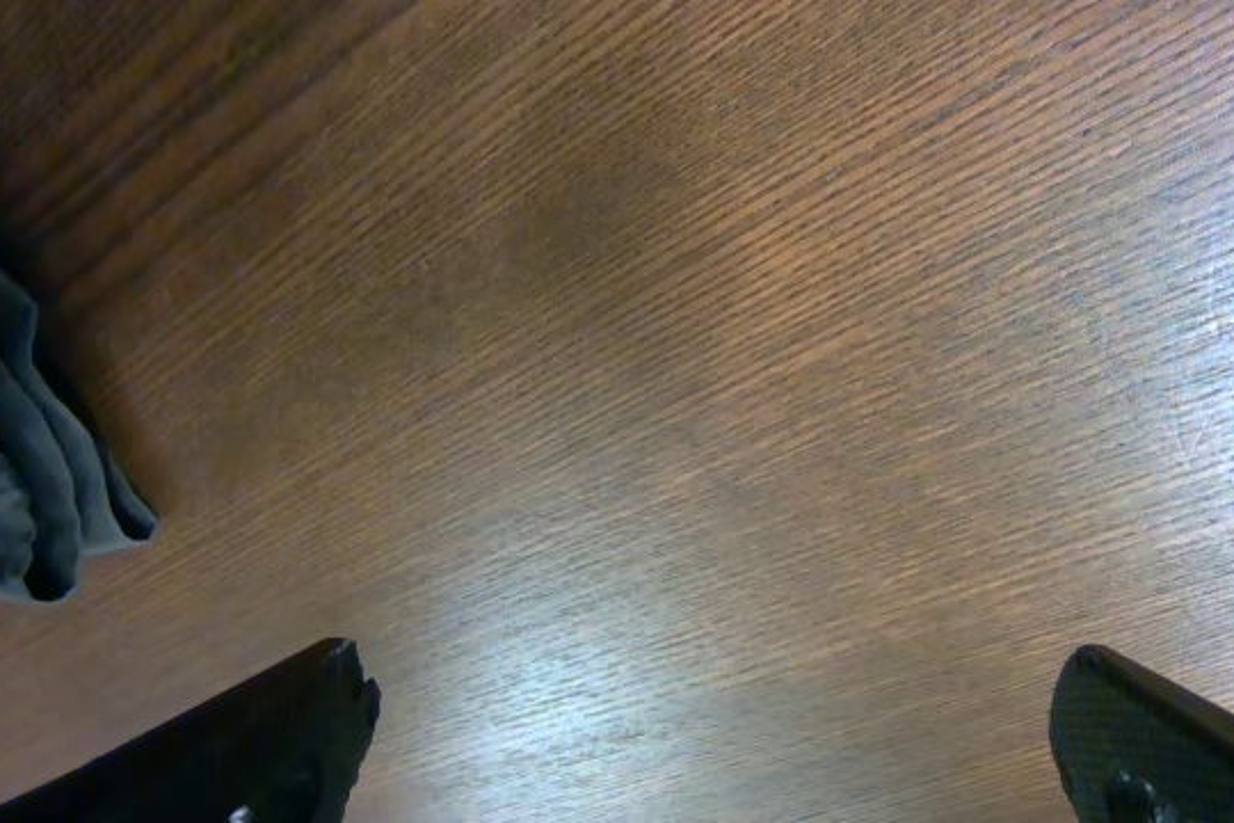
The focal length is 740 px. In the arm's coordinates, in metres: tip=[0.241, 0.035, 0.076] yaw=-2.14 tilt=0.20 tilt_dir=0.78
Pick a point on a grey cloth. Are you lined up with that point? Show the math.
Grey cloth: pixel (69, 513)
Where the gripper would land: (786, 416)
Gap right in the picture ~ -0.218 m
Gap up in the picture ~ -0.048 m
Picture right, in the arm's axes = (cos(yaw), sin(yaw)) = (cos(-2.14), sin(-2.14)) = (-0.539, -0.842)
Picture up, in the arm's axes = (-sin(yaw), cos(yaw)) = (0.842, -0.539)
Move = gap right * picture right + gap up * picture up = -0.218 * (-0.539, -0.842) + (-0.048) * (0.842, -0.539) = (0.077, 0.209) m
Target = tip + move = (0.241, 0.035) + (0.077, 0.209) = (0.318, 0.244) m
Length of the move = sqrt(0.077**2 + 0.209**2) = 0.223 m
Lined up (within 0.02 m)? 0.223 >= 0.02, so no
